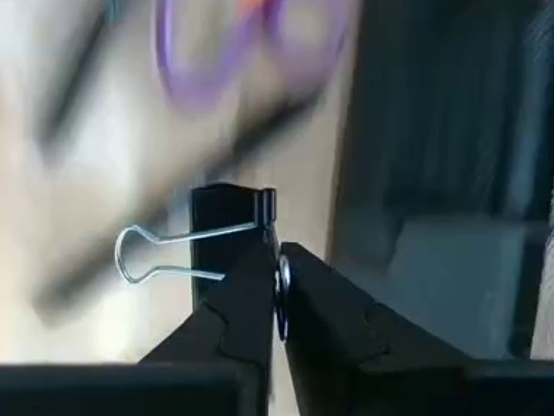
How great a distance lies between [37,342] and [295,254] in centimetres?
14.2

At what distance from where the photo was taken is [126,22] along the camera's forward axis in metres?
0.180

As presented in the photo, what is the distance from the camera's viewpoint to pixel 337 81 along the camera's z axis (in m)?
0.206

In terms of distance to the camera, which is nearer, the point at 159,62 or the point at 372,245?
the point at 159,62

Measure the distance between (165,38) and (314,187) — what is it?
0.290 feet

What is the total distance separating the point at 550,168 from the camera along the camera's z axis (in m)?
0.241

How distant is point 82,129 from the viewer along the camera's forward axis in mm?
181

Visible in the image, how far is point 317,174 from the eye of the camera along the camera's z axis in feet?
0.686

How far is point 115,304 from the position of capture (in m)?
0.193

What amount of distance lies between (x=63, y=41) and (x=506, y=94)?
0.198m

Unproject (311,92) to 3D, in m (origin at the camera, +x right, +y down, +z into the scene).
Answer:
(0.014, -0.050, 0.204)

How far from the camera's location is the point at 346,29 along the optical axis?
0.671ft

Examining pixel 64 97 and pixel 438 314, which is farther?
pixel 438 314

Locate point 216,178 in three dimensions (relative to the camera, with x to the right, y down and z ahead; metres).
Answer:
(-0.026, -0.012, 0.197)

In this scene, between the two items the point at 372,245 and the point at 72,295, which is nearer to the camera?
the point at 72,295

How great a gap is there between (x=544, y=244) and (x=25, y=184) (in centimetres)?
24.1

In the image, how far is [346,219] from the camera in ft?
0.707

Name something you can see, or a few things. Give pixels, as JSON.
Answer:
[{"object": "small black binder clip", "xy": [212, 232]}]
